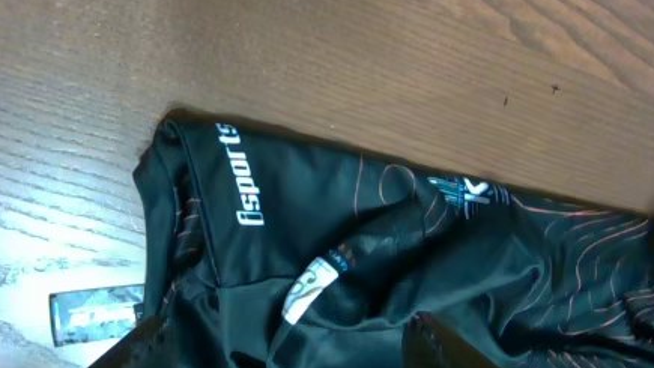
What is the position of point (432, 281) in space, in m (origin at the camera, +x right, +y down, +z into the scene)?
(0.058, 0.055, 0.281)

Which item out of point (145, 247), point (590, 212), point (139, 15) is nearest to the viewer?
point (139, 15)

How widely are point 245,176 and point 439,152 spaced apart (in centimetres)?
12.4

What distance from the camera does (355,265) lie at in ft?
0.910

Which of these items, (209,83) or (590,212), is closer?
(209,83)

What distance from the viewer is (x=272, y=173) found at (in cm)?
25.8

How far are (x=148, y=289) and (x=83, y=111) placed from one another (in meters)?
0.099

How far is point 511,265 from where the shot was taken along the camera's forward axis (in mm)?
292

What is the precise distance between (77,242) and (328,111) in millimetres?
150

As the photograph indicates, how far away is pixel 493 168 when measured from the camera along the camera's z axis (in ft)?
1.053

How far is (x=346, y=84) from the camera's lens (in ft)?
0.902

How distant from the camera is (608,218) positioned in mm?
360

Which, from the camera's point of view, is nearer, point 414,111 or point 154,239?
point 154,239

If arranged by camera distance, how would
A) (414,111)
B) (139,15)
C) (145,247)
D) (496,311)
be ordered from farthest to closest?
(496,311) → (414,111) → (145,247) → (139,15)

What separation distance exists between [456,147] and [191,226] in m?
0.167

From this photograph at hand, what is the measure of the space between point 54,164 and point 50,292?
6.7 centimetres

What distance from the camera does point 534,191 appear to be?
0.336 metres

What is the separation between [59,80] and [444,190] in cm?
22.2

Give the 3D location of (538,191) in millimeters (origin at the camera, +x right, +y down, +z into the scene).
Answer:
(141, 5, 337)

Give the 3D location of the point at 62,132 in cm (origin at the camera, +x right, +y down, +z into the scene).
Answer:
(-13.0, -2.5, 23.0)

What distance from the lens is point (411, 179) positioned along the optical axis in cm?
29.4

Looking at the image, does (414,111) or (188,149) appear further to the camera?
(414,111)

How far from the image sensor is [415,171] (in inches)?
11.75
